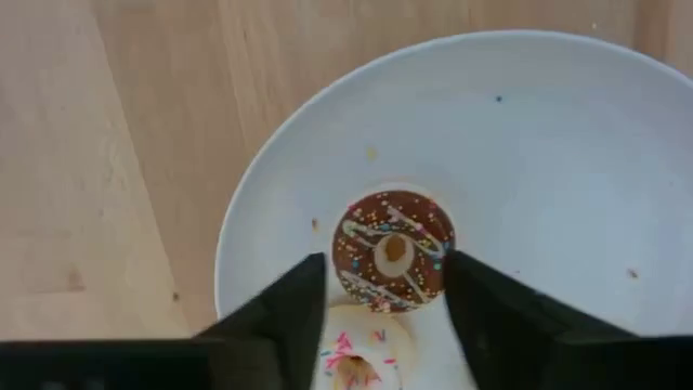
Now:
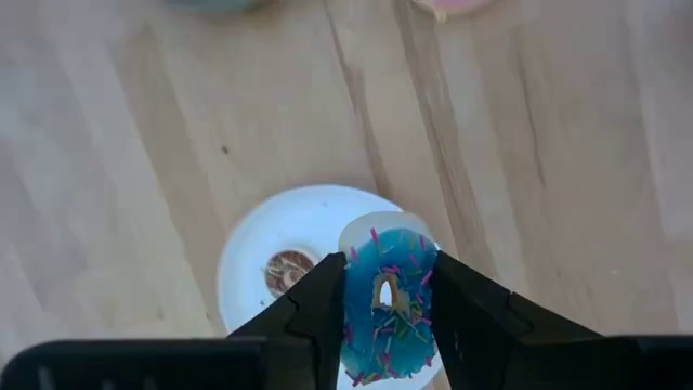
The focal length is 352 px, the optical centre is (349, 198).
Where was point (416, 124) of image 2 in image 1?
out of view
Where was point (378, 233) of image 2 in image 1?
moved
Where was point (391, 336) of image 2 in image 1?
moved
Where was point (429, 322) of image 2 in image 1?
on the gripper
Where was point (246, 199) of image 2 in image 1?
[304, 62]
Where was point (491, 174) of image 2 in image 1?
out of view
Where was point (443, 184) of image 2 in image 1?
out of view
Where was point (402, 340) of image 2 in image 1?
moved
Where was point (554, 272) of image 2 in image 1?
out of view
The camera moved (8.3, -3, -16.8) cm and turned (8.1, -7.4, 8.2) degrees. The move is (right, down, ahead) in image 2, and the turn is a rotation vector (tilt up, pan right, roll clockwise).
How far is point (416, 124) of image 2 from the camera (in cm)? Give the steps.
Same point in image 1: out of view, so can't triangulate
Estimated depth ≈ 26.3 cm
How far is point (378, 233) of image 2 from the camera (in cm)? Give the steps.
Same point in image 1: it moved, so can't triangulate
Estimated depth ≈ 10.4 cm
